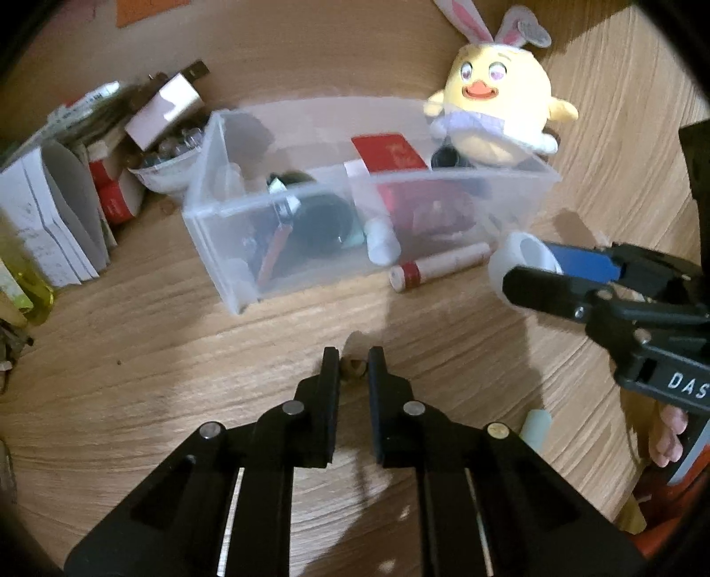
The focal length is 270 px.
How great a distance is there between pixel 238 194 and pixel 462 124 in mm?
248

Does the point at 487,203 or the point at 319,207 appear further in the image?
the point at 487,203

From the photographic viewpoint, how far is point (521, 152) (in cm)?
19.2

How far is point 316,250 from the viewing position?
0.145 metres

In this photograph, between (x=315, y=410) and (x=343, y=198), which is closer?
(x=315, y=410)

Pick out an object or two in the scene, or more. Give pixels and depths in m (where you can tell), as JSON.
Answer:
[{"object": "bowl", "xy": [168, 168], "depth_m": 0.180}, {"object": "bin", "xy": [208, 218], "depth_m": 0.098}, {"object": "red band", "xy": [410, 274]}]

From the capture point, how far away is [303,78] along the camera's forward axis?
25.3 cm

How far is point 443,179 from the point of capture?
131mm

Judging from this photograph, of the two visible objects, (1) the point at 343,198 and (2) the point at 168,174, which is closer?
(1) the point at 343,198

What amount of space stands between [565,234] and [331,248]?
0.272 m

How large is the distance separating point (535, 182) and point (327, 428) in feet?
0.668

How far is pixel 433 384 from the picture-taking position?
0.137 m

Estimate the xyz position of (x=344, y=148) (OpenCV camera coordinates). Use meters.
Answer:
(-0.010, -0.144, 0.257)

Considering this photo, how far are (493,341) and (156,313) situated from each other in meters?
0.224

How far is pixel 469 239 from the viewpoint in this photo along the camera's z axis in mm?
192

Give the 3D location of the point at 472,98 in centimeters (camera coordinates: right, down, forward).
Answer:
(14.1, -22.4, 24.5)

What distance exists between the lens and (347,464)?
0.360 feet

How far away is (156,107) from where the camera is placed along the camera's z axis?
15.3cm
